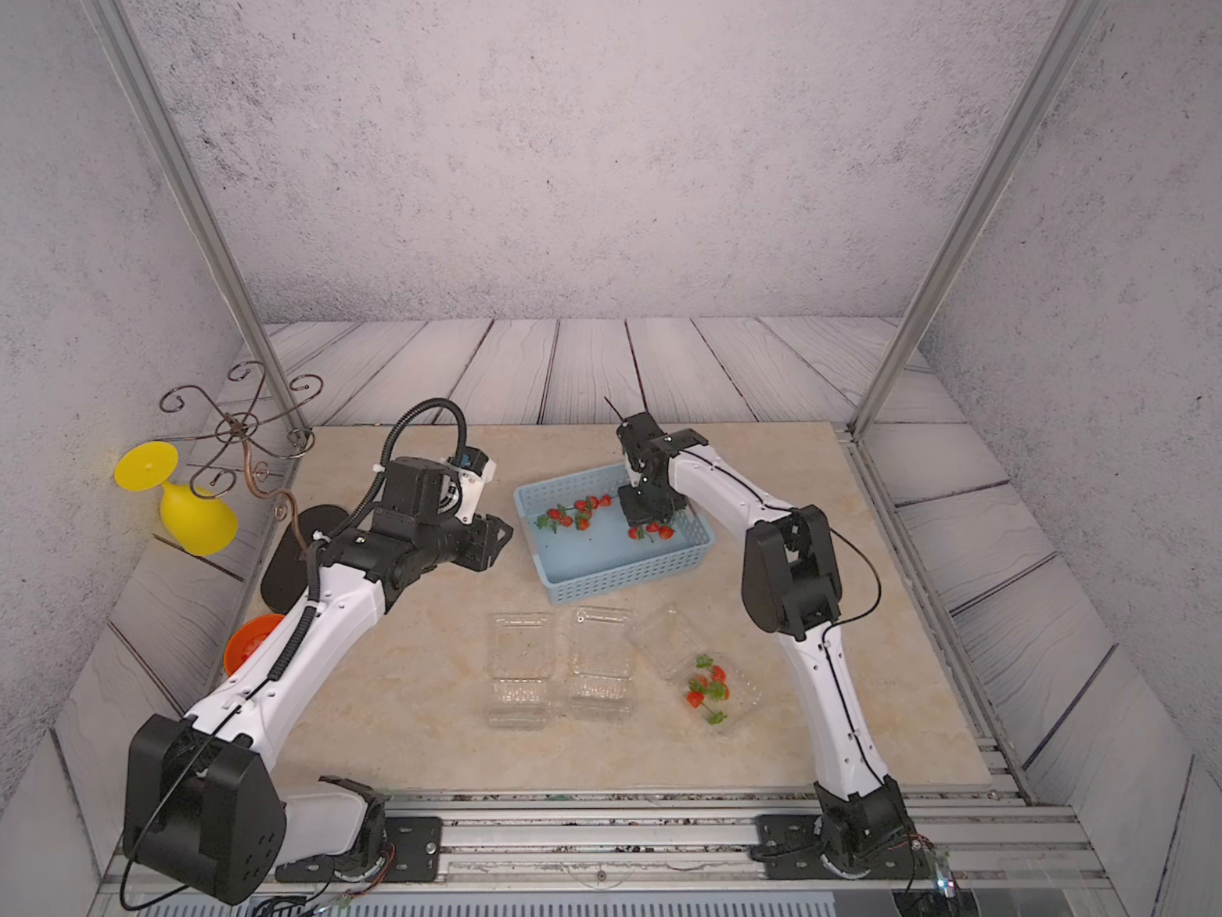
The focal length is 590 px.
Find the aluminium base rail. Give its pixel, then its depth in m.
(484, 835), 0.760 m
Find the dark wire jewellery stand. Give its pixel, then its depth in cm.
(242, 423), 80.2 cm
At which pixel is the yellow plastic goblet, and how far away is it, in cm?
(198, 519), 78.9 cm
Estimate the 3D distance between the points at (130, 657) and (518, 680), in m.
0.513
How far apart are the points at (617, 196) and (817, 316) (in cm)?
44.3
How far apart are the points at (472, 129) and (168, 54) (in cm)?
39.6
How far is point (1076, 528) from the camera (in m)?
0.762
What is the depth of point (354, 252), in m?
0.977
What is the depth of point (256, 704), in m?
0.437
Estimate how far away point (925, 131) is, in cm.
84.5
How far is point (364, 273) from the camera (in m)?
1.009
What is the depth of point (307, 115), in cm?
82.5
